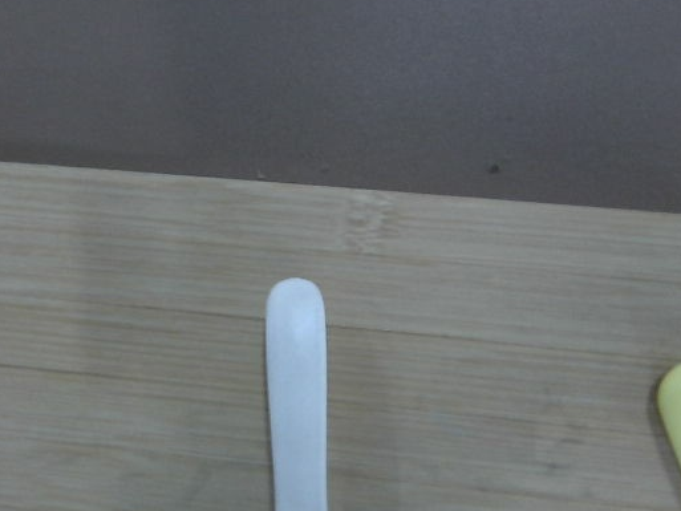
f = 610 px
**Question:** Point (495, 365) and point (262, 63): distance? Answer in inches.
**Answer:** 4.7

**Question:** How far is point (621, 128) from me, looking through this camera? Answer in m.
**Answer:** 0.191

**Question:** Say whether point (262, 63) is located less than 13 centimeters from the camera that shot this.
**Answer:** no

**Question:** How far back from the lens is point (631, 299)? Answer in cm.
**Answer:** 17.8

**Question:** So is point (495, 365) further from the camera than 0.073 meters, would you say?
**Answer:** yes

